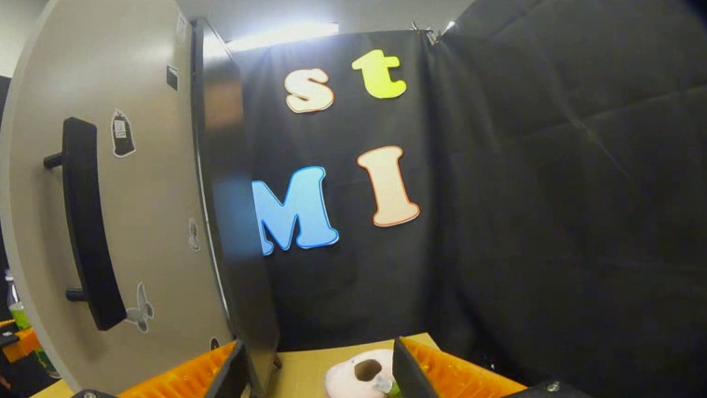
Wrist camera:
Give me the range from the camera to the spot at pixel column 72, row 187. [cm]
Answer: It's roughly 10 cm from the lens.
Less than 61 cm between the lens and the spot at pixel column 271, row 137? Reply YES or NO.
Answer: NO
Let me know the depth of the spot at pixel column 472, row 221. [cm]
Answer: Roughly 90 cm.
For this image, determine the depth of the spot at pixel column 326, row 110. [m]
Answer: 1.03 m or so.
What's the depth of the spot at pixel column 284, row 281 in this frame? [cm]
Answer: About 91 cm.
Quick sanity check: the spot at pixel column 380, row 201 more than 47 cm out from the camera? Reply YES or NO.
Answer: YES
